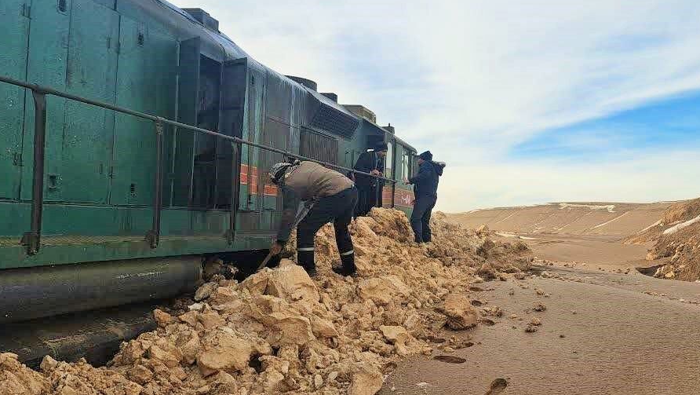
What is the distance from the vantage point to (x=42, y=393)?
8.41 feet

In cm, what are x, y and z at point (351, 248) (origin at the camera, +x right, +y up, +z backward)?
(2, -54, -540)

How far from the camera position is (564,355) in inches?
157

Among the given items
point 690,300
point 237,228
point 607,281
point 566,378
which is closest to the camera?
point 566,378

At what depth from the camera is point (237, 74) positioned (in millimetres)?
5313

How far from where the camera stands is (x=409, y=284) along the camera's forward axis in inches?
227

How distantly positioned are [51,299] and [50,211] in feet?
3.09

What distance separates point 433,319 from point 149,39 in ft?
12.4

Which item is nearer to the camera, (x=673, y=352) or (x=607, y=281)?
(x=673, y=352)

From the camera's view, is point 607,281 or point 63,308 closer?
point 63,308

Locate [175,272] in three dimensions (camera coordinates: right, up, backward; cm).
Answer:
(-138, -60, -396)

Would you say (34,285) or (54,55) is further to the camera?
(54,55)

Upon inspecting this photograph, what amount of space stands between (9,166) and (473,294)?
193 inches

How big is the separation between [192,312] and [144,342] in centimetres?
47

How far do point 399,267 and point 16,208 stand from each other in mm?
4104

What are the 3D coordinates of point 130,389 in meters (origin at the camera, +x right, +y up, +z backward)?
(-1.25, -1.09, -2.83)

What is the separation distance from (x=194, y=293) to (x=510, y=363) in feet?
8.59

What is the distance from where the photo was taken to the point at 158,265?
3.83 m

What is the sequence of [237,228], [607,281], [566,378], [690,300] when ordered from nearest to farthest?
[566,378] < [237,228] < [690,300] < [607,281]

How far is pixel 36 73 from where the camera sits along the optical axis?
370cm

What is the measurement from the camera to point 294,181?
16.6 feet

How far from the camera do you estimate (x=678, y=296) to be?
23.1 ft

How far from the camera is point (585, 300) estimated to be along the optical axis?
566cm
